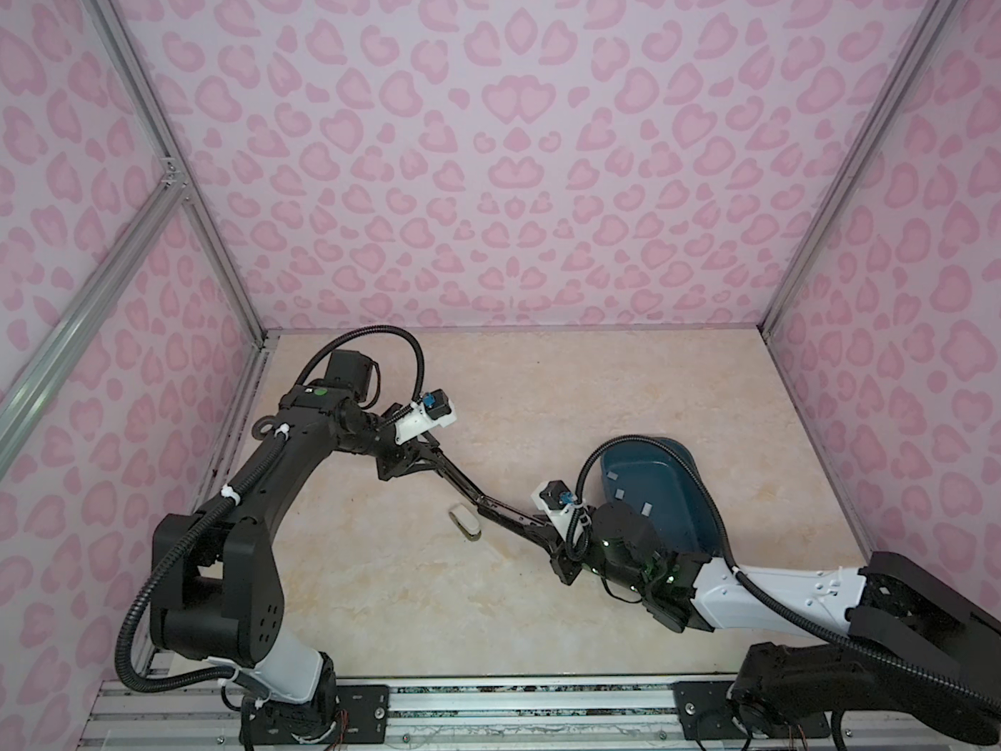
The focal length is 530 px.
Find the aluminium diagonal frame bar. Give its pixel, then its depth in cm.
(134, 239), 81.7 cm
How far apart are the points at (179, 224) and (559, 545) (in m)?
0.88
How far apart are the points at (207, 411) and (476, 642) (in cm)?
69.7
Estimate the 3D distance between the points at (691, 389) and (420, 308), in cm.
62.1
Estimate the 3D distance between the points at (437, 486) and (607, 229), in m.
0.61
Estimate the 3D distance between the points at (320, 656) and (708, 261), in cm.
101.2
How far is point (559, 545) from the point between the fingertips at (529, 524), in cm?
9.5
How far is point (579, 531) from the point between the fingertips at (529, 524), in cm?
10.3
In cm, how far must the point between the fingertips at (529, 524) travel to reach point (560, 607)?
14.3
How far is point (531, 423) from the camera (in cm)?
107.0
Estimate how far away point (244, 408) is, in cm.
113.1
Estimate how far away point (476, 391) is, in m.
1.12
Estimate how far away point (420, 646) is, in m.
0.81
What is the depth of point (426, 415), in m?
0.74
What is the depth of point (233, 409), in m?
1.16
